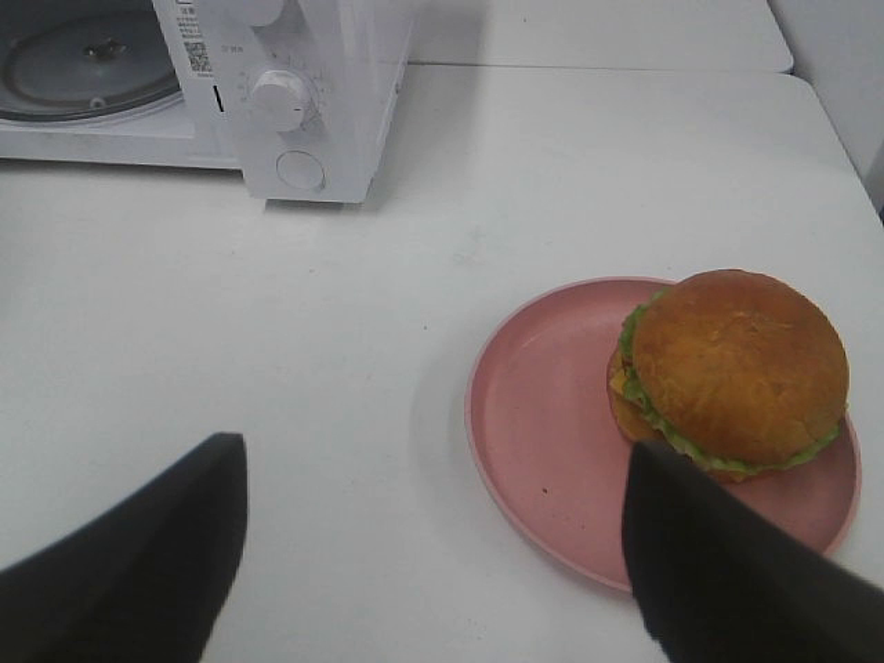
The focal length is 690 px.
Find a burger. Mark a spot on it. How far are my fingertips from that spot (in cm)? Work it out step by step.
Where the fingertips would meet: at (443, 485), depth ≈ 12.0 cm
Burger: at (732, 370), depth ≈ 28.2 cm
Ahead = object depth - fingertip depth = 28.2 - 12.0 = 16.2 cm
Right of the fingertips ≈ 11.8 cm
Down from the fingertips ≈ -0.5 cm
Distance = sqrt(ahead^2 + right^2 + down^2) = sqrt(16.2^2 + 11.8^2 + (-0.5)^2) = 20.0 cm
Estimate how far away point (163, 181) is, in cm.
57.9
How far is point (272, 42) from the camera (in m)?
0.44
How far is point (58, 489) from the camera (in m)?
0.39
